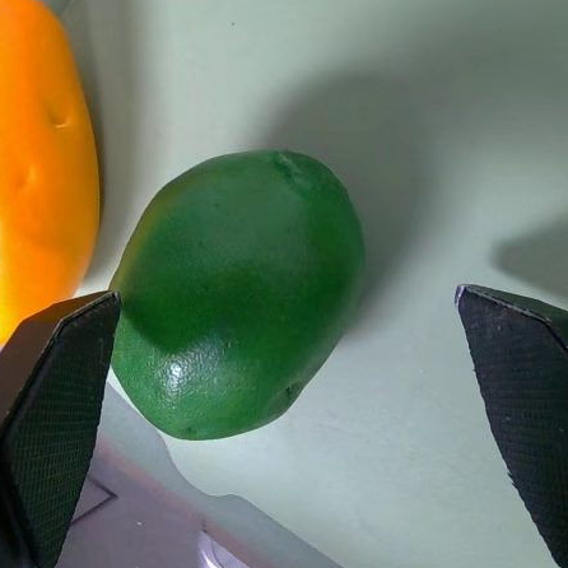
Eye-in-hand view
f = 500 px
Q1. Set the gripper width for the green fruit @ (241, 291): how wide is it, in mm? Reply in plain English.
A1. The span of the green fruit @ (241, 291) from edge to edge is 51 millimeters.

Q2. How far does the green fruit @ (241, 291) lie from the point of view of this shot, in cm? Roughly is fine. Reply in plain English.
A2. The green fruit @ (241, 291) sits 9 centimeters from the camera.

